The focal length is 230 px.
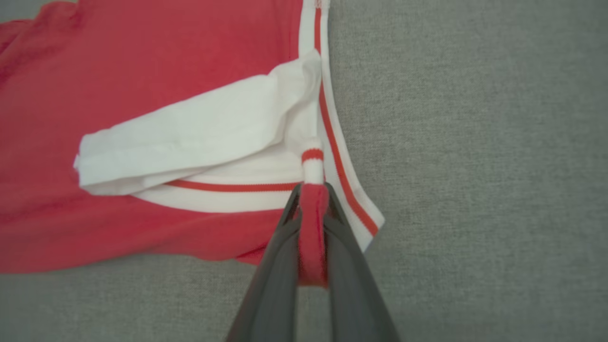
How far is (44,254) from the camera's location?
0.427ft

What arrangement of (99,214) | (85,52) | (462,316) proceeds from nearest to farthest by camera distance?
(462,316) → (99,214) → (85,52)

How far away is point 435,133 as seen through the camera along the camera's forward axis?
119 mm

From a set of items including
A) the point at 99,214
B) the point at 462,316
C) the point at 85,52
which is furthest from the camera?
the point at 85,52

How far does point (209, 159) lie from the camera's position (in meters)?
0.123

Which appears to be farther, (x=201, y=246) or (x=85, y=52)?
(x=85, y=52)

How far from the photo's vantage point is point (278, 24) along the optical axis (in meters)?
0.142

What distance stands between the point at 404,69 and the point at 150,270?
0.180m

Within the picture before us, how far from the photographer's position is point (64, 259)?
0.129 m

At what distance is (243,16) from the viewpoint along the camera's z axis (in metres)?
0.148

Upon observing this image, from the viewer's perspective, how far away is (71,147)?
143 millimetres

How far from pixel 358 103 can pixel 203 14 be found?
0.122 metres

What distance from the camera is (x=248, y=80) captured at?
0.132m

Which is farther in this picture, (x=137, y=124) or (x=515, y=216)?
(x=137, y=124)

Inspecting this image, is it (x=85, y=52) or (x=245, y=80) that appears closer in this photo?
(x=245, y=80)

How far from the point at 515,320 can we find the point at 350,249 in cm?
9.5

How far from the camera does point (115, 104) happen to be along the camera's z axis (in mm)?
148

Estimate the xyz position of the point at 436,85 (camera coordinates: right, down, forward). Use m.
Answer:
(0.073, -0.046, 0.126)

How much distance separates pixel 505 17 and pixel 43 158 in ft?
0.995

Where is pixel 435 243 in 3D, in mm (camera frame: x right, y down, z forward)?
(61, 34, 107)

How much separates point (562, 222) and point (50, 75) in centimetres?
32.9

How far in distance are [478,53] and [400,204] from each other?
100 millimetres

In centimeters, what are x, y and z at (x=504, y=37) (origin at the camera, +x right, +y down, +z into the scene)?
(11.7, -7.7, 13.0)
